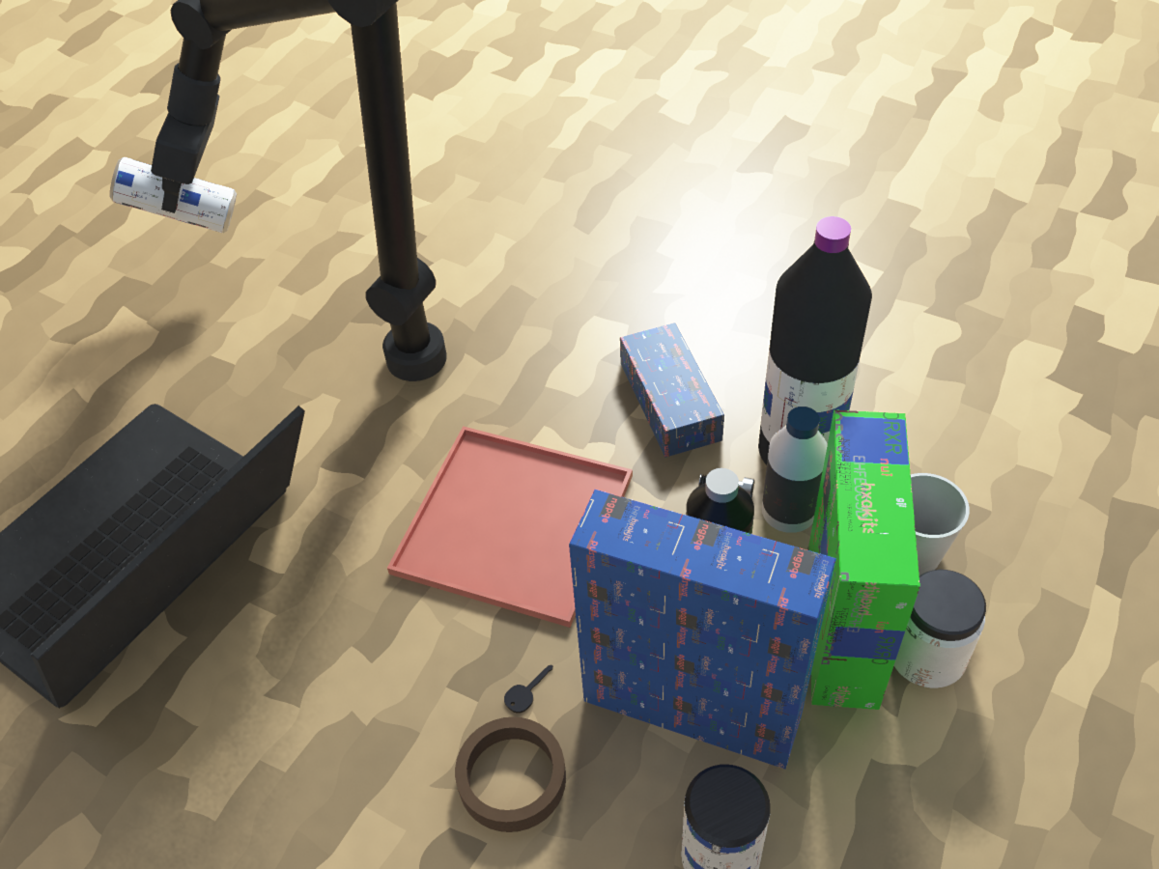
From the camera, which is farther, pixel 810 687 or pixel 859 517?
pixel 810 687

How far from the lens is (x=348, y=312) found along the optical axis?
4.751 feet

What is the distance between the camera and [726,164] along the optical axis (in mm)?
1590

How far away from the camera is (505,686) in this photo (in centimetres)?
112.5

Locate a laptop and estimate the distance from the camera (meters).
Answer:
(115, 529), 1.245 meters

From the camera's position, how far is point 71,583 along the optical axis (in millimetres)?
1205

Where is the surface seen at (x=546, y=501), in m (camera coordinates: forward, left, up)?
(1.253, 0.035, -0.070)

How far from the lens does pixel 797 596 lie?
2.847 feet

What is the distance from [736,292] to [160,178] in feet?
2.24

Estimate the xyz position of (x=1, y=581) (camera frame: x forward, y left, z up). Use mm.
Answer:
(1211, 586, -149)

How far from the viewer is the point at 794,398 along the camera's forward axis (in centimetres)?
116.4

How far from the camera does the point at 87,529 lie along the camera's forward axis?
1.25 m

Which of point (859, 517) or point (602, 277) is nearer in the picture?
point (859, 517)

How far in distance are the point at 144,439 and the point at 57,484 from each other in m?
0.10

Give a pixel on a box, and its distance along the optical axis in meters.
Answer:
(865, 555), 0.945 meters

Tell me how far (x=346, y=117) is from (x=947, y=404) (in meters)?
0.93

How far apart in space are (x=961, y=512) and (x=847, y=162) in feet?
2.04

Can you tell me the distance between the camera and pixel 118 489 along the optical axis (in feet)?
4.20

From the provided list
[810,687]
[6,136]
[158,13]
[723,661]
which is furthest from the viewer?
[158,13]
